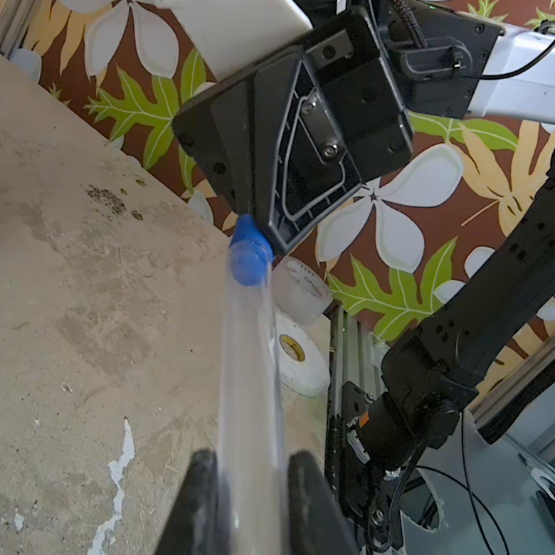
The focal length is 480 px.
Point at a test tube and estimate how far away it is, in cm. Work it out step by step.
Location: (251, 462)
Opposite edges: (218, 430), (282, 427)
Size in pixels = √((282 - 218)² + (430 - 427)²) = 64 px
Physical size ≈ 1.3 cm
Distance = focal length · physical size / size in pixels = 480 · 1.3 / 64 = 9.8 cm
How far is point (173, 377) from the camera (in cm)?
46.2
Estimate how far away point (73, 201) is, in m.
0.582
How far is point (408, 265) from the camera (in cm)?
79.8
